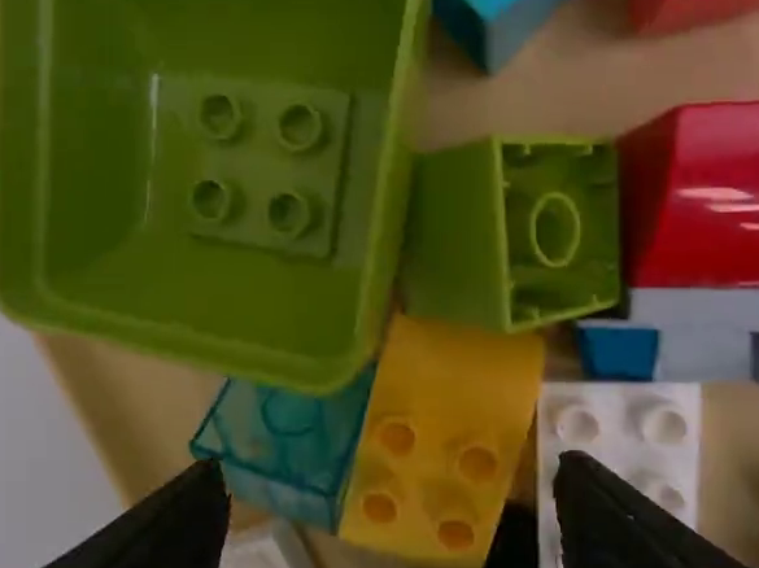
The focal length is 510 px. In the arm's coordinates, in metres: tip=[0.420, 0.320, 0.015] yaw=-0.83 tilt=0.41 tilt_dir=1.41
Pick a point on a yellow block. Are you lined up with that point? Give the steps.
Yellow block: pixel (454, 438)
Spot straight below the gripper: (408, 452)
Gap right in the image ≈ 0.009 m
Gap up in the image ≈ 0.004 m
Image right, in the arm's axes = (cos(yaw), sin(yaw)) = (cos(-0.83), sin(-0.83)) = (0.675, -0.738)
Image up, in the arm's axes = (-sin(yaw), cos(yaw)) = (0.738, 0.675)
Move = gap right * image right + gap up * image up = 0.009 * (0.675, -0.738) + 0.004 * (0.738, 0.675) = (0.009, -0.004) m
Target = tip + move = (0.420, 0.320) + (0.009, -0.004) = (0.429, 0.316) m
Distance to move = sqrt(0.009^2 + (-0.004)^2) = 0.010 m
Lined up (within 0.02 m)? 0.010 < 0.02, so yes
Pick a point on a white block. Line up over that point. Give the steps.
White block: pixel (619, 455)
Spot straight below the gripper: (408, 452)
Gap right in the image ≈ 0.044 m
Gap up in the image ≈ -0.001 m
Image right, in the arm's axes = (cos(yaw), sin(yaw)) = (cos(-0.83), sin(-0.83)) = (0.675, -0.738)
Image up, in the arm's axes = (-sin(yaw), cos(yaw)) = (0.738, 0.675)
Move = gap right * image right + gap up * image up = 0.044 * (0.675, -0.738) + (-0.001) * (0.738, 0.675) = (0.029, -0.033) m
Target = tip + move = (0.420, 0.320) + (0.029, -0.033) = (0.449, 0.287) m
Distance to move = sqrt(0.029^2 + (-0.033)^2) = 0.044 m
Lined up before moving (within 0.02 m)? 0.044 >= 0.02, so no
